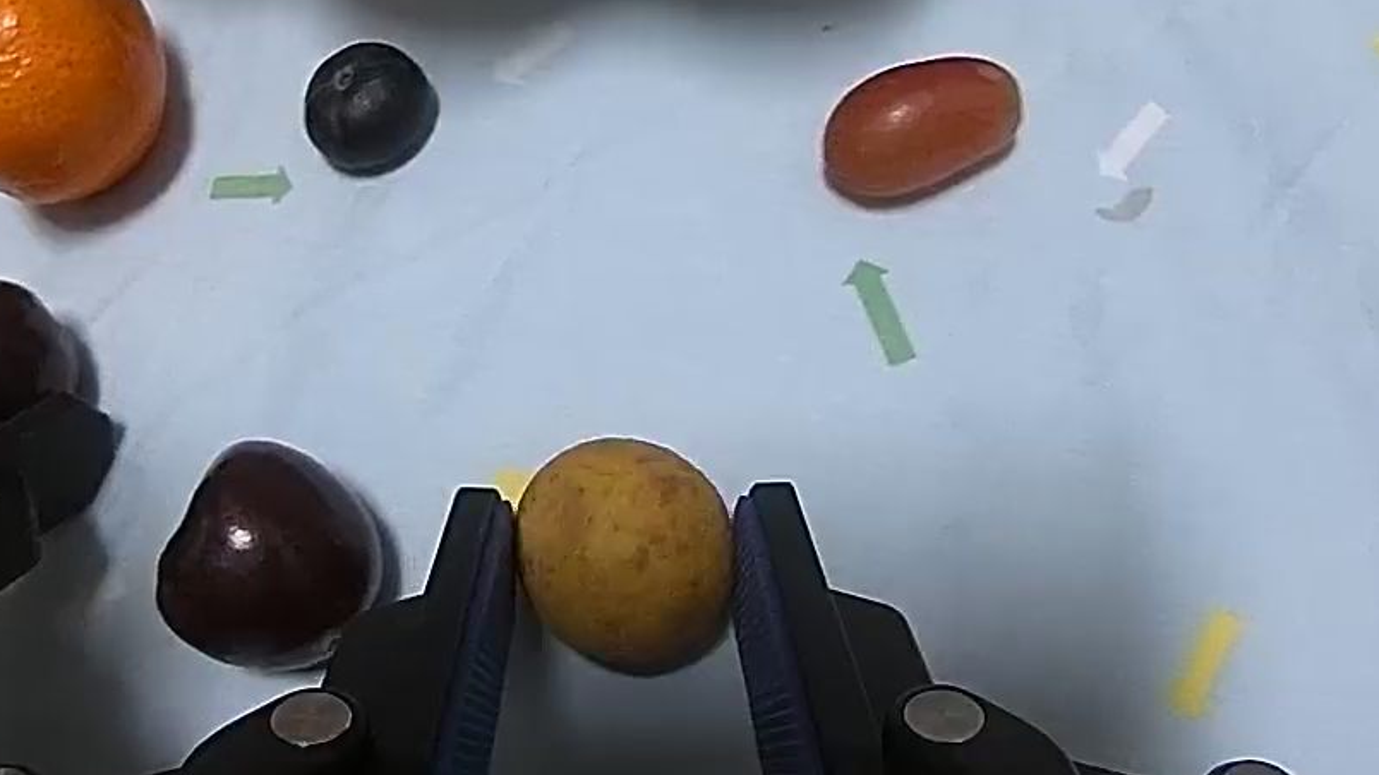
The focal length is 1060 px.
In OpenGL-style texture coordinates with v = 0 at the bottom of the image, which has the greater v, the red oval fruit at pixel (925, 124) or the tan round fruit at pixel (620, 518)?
the red oval fruit
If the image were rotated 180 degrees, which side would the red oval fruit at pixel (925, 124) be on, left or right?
left
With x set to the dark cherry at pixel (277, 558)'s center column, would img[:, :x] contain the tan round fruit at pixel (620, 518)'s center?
no
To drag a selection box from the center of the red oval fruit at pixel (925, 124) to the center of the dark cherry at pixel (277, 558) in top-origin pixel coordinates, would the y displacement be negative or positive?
positive
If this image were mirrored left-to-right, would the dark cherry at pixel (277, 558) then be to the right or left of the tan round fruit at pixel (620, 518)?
right
